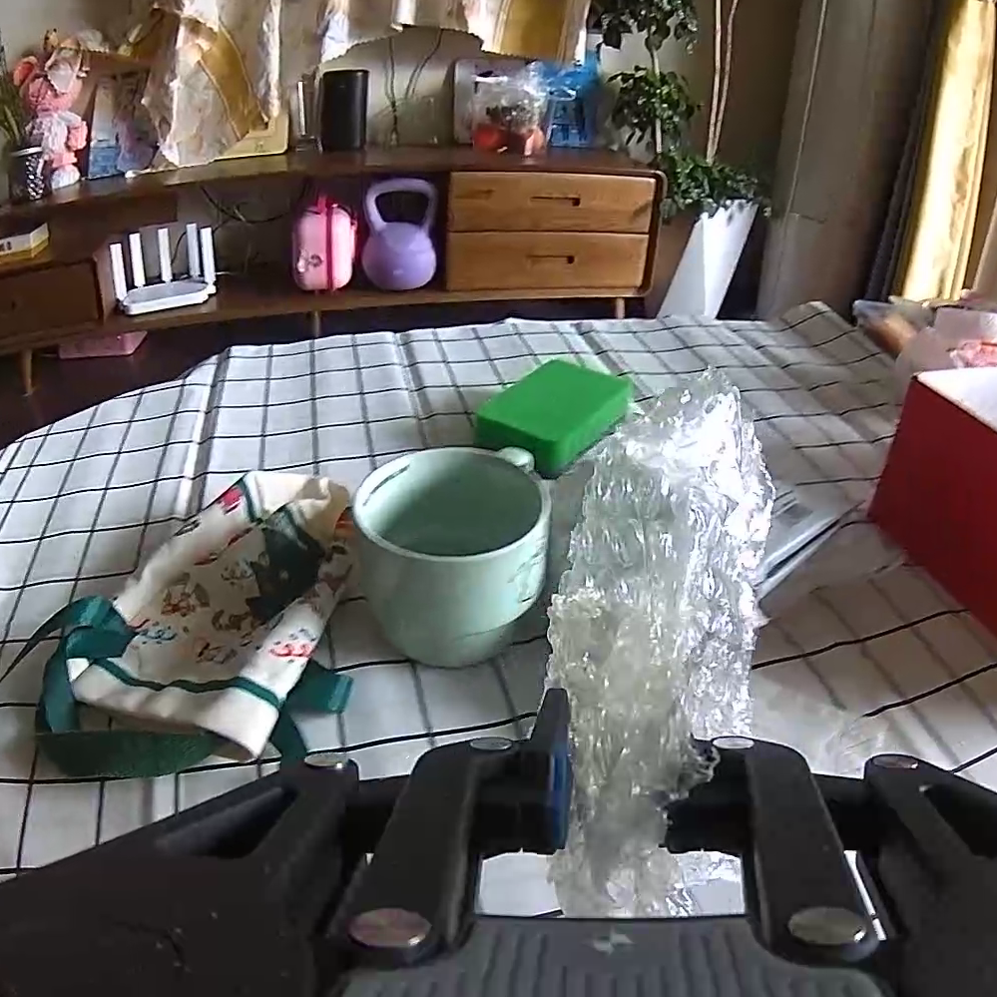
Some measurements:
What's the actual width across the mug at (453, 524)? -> It measures about 3.0 inches.
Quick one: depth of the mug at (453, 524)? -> Roughly 13.7 inches.
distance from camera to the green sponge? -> That's 18.9 inches.
